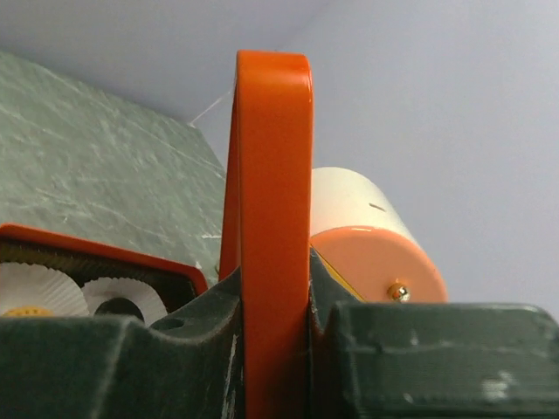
Question: From where this photo was taken, how far away is the spot at x=424, y=389?
Answer: about 29 millimeters

Question: From where this photo was taken, how far away is the spot at x=6, y=72?
Answer: about 453 millimeters

Question: From where this photo was taken, how far away is the spot at x=426, y=166?
Answer: about 675 millimeters

